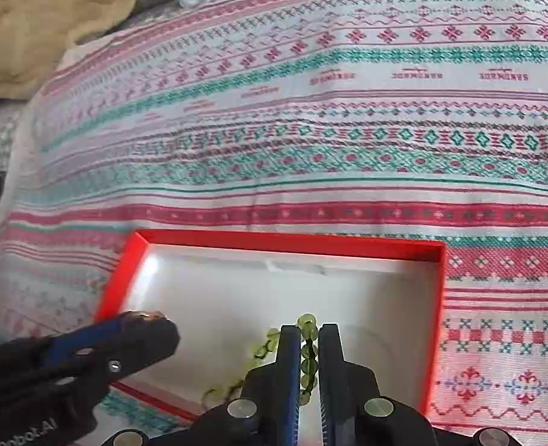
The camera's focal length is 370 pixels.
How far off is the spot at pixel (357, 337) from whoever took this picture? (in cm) I'd estimate 15.2 cm.
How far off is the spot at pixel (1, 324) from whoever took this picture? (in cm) I'd estimate 28.4 cm.
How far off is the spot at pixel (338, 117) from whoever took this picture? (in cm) I'd estimate 27.2 cm.
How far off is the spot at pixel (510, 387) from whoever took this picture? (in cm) I'd estimate 13.5 cm.
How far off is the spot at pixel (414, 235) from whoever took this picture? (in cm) I'd estimate 19.8 cm.
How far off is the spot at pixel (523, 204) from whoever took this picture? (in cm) I'd estimate 17.3 cm.
